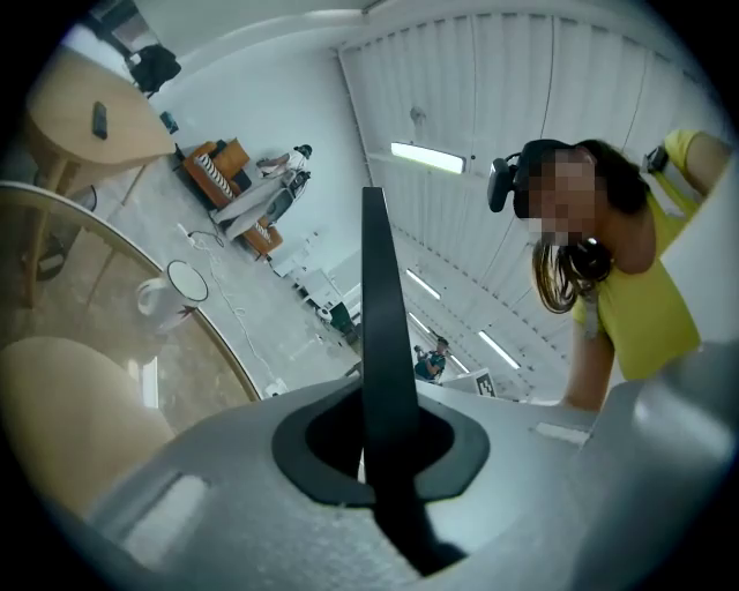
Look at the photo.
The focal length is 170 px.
**Give me the range from the camera to point (454, 217).**
about 266 cm

**distance camera point (230, 315)**
about 105 cm

**Point (454, 217) is how far from point (253, 357)?**
about 324 cm

**Camera distance of point (222, 331)?**
about 87 cm

